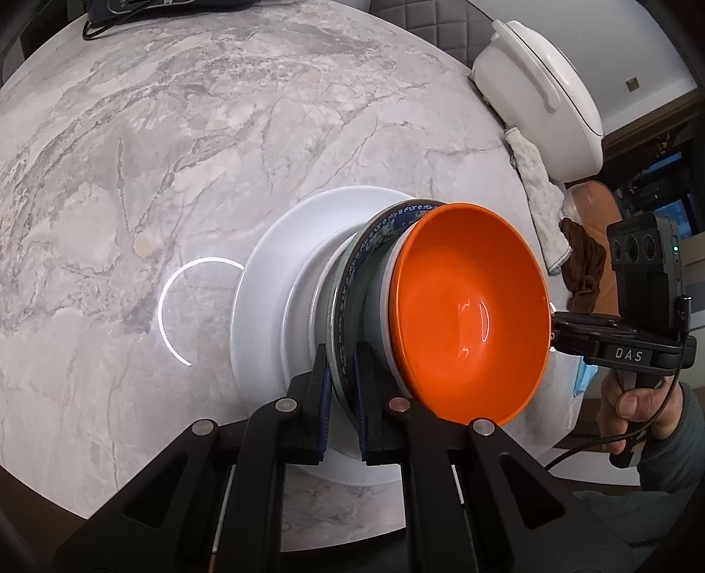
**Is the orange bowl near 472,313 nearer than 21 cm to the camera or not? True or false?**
true

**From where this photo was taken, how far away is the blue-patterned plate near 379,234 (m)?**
0.131 m

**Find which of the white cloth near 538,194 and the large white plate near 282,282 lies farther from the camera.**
the white cloth

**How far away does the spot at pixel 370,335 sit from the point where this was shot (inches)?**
4.5 in

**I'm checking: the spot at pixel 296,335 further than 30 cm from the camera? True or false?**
false

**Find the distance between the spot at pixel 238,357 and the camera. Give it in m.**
0.139 m

